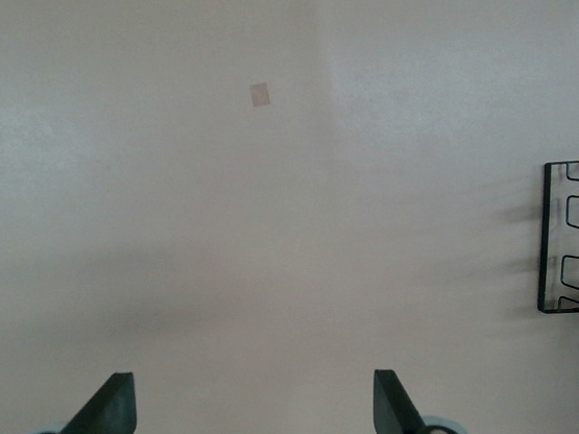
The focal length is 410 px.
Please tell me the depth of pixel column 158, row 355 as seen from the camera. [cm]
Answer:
59.7
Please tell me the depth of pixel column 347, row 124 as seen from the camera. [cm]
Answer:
56.9
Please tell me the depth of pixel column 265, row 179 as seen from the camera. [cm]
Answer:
57.3
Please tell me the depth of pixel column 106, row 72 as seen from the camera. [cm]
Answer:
54.6
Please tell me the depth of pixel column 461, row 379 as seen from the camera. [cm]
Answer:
62.1
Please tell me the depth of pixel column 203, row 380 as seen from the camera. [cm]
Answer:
60.4
